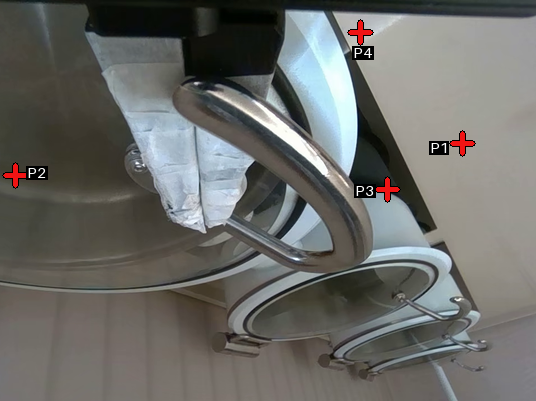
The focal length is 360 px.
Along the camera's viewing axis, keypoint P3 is 0.54 m out.
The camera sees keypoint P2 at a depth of 0.27 m.
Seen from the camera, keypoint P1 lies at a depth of 0.49 m.
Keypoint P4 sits 0.32 m from the camera.
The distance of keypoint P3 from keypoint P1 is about 0.11 m.
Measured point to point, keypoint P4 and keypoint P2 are 0.32 m apart.
